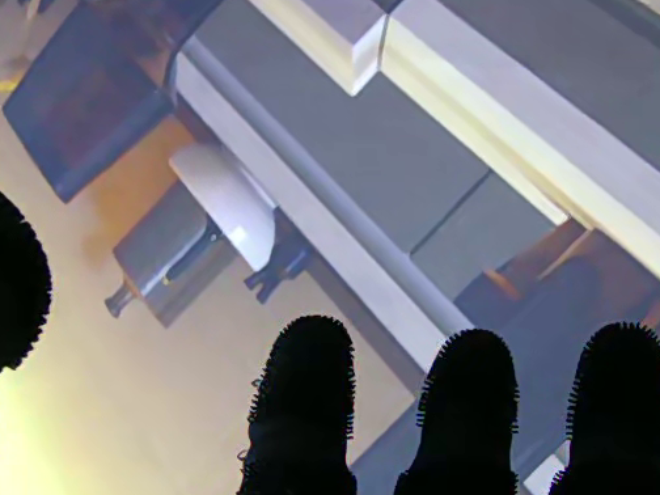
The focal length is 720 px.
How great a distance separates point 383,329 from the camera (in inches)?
19.41

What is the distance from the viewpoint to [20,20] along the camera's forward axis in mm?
803

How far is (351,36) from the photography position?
1.933ft

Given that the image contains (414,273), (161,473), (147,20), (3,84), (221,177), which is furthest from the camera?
(3,84)

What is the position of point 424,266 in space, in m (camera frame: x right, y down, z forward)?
(0.067, 0.013, 0.493)

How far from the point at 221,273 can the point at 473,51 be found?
0.842 ft

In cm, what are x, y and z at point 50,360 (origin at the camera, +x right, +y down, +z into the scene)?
(-23.2, 9.7, 63.8)

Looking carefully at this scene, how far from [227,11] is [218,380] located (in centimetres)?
32.8

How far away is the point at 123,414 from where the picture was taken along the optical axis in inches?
22.92

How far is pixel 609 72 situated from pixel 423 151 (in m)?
0.141

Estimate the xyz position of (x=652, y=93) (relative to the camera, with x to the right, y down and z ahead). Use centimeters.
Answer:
(21.5, -10.2, 45.6)

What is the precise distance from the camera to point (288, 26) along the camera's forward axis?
0.624 m

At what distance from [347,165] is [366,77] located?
0.075 meters

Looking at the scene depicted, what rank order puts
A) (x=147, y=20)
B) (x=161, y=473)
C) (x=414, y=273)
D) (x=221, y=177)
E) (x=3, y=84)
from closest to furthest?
(x=414, y=273) < (x=161, y=473) < (x=221, y=177) < (x=147, y=20) < (x=3, y=84)

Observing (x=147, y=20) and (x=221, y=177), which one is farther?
(x=147, y=20)

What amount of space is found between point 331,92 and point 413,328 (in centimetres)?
21.1

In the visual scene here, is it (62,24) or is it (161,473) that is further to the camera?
(62,24)

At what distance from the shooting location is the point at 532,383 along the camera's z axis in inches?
16.96

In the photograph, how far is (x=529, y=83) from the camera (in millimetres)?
502

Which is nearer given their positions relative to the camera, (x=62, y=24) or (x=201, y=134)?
(x=201, y=134)

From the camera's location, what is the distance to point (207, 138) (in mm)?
629

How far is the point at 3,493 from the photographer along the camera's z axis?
0.622m

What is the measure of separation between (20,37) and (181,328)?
404 millimetres
